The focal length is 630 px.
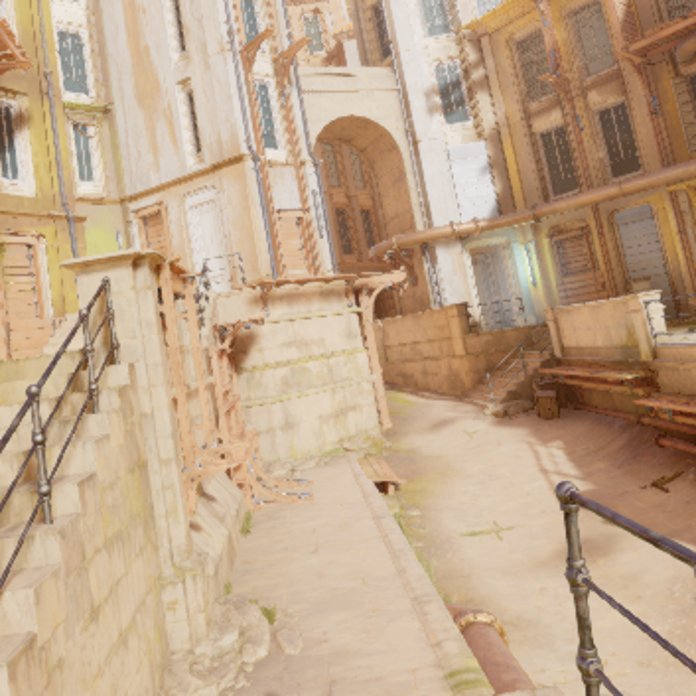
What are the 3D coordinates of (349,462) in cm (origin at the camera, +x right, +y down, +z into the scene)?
(-5, 291, 1725)

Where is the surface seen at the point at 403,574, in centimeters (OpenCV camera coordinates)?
(67, 293, 893)

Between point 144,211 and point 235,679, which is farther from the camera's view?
point 144,211

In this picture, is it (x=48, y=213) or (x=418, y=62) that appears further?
(x=418, y=62)

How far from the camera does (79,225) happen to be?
707 inches

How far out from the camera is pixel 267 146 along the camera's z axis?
71.3ft

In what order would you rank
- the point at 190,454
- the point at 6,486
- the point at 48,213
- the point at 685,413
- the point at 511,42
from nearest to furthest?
1. the point at 6,486
2. the point at 190,454
3. the point at 685,413
4. the point at 48,213
5. the point at 511,42

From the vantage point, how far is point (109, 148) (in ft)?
74.0

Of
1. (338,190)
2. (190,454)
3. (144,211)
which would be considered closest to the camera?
(190,454)

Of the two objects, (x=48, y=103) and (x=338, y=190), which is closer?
(x=48, y=103)

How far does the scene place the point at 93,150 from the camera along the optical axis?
2235cm

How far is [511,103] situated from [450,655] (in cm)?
2300

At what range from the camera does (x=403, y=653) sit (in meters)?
6.90

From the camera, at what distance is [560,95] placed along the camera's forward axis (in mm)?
23665

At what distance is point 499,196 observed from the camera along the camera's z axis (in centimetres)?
2544

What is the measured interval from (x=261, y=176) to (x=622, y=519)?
19.4 meters

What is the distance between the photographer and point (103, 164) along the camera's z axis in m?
22.4

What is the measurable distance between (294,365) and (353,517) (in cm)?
679

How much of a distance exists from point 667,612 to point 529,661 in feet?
7.18

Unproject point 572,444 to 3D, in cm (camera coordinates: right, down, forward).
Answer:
(532, 221, 1642)

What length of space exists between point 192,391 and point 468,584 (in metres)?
5.66

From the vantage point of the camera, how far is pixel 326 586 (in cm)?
893

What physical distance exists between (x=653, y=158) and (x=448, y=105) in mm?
8020
